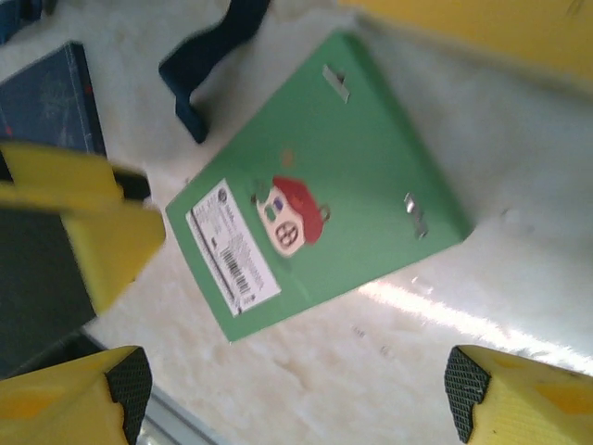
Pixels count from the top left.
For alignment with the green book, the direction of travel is right.
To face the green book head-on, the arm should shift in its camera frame up.
